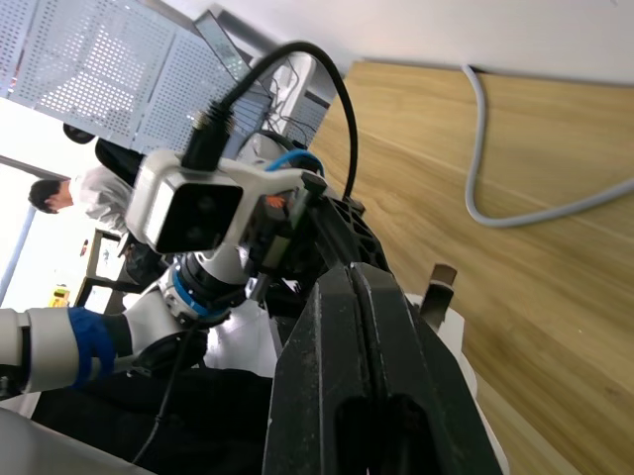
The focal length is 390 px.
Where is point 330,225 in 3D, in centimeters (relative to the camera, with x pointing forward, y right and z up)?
(19.0, 0.7, 0.7)

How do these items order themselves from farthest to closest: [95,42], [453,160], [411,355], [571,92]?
1. [95,42]
2. [453,160]
3. [571,92]
4. [411,355]

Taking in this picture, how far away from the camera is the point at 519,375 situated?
0.296m

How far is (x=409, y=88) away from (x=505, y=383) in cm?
37.7

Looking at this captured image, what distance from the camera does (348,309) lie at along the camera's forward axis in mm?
73

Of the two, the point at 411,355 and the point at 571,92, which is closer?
the point at 411,355

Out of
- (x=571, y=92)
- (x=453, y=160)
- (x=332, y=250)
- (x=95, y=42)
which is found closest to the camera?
(x=332, y=250)

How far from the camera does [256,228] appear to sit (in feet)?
0.681

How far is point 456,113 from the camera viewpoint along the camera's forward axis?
42.9cm

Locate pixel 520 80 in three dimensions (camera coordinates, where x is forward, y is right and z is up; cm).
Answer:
(37.1, 19.9, 15.5)

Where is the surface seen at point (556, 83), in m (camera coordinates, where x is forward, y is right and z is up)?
(0.340, 0.214, 0.140)

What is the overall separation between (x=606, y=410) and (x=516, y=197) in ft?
0.573

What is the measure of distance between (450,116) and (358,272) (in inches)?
15.89

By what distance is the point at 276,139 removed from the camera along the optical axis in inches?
12.62

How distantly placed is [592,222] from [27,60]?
1.602m

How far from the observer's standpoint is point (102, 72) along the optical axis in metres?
1.326

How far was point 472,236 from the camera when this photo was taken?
0.366m

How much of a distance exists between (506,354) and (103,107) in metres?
1.516

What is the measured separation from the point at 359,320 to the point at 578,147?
1.068 feet

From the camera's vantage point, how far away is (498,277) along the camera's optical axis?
0.333m

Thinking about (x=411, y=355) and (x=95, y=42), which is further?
(x=95, y=42)

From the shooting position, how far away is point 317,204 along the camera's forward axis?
0.203m

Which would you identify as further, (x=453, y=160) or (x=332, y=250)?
(x=453, y=160)
